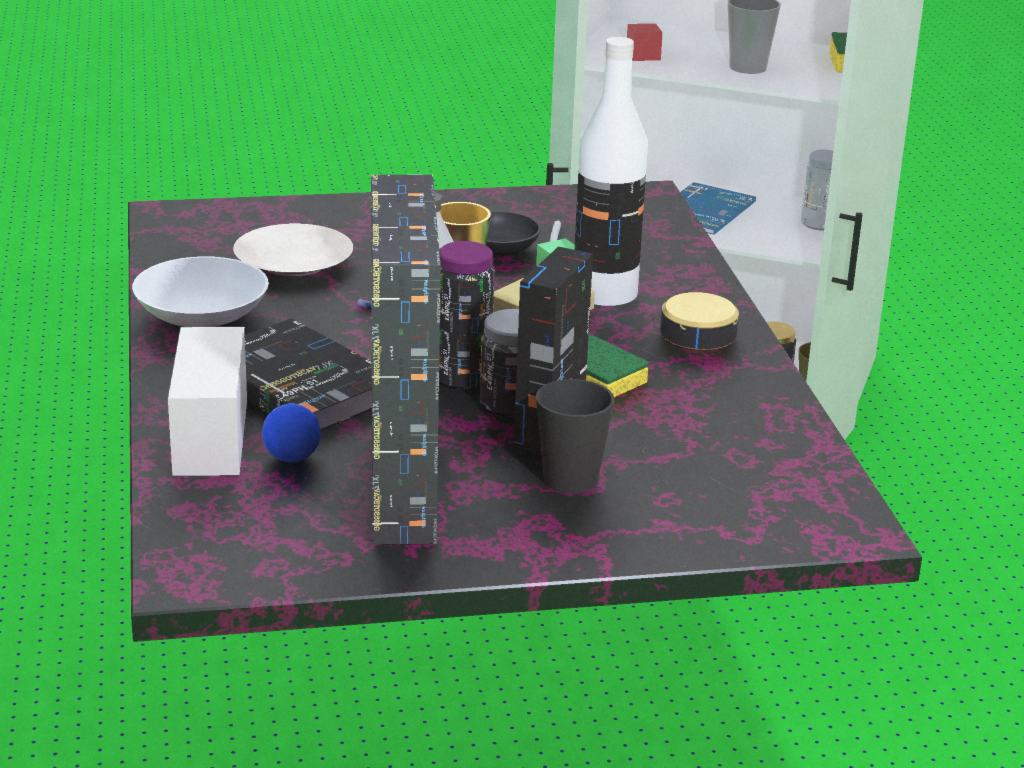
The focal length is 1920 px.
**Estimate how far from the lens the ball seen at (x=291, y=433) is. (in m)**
1.83 m.

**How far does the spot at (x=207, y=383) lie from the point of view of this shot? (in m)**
1.82 m.

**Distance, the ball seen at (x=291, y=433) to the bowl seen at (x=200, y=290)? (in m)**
0.41 m.

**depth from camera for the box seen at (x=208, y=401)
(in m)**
1.80 m.

